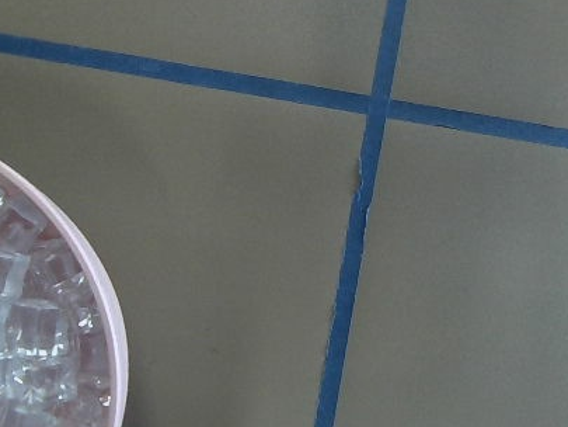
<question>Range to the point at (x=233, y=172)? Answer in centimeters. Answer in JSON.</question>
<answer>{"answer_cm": 34.1}</answer>
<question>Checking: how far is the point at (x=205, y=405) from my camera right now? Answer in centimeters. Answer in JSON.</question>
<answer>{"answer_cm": 33.5}</answer>
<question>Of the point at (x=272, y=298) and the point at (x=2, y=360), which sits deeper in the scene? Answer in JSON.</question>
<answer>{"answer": "point at (x=272, y=298)"}</answer>
